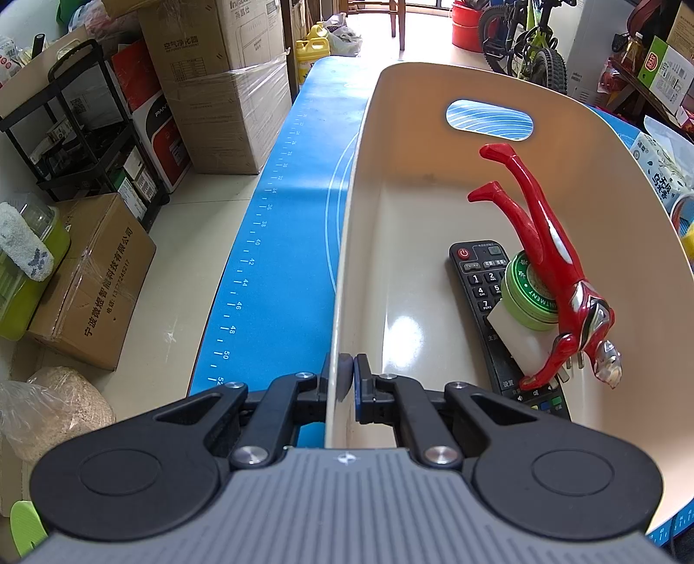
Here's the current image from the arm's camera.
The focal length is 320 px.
What's the depth to the beige basket seen at (433, 181)? [millimetres] No need to be exact. Spell it out. Answer "NOT_FOUND" if you can't see it.
Answer: Two hundred eighty-four millimetres
Locate a black remote with one point. Answer "NOT_FOUND" if you can't see it.
Answer: (481, 278)
Is the spot at pixel (181, 359) more than 1000 millimetres from where the picture was taken?
Answer: No
Where in the image can you see a green round tin? Answer "NOT_FOUND" if you can't see it.
Answer: (526, 294)
